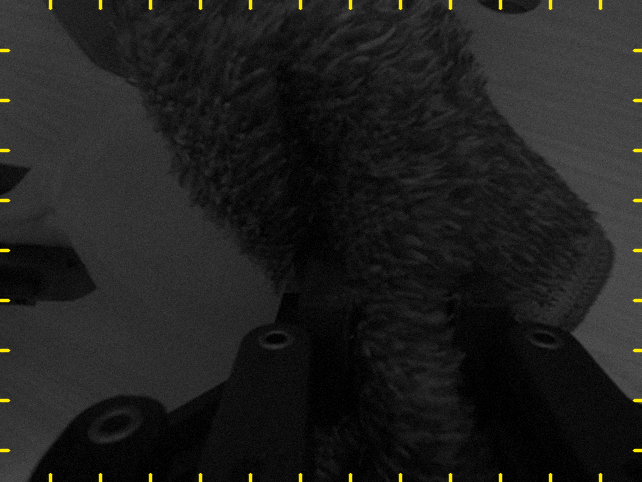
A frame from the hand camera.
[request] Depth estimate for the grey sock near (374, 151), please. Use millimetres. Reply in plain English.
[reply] The depth is 74 millimetres.
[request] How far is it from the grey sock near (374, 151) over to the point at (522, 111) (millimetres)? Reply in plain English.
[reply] approx 227 millimetres
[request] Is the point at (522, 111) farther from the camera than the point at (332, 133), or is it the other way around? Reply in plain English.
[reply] The point at (522, 111), it's more distant.
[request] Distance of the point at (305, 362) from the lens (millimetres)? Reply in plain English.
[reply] Approximately 64 millimetres.
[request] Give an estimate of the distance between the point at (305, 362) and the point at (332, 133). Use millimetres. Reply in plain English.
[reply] My estimate is 38 millimetres.
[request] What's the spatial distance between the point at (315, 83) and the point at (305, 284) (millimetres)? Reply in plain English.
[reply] That's roughly 34 millimetres.
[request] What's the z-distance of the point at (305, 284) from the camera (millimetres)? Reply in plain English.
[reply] Somewhere near 78 millimetres.
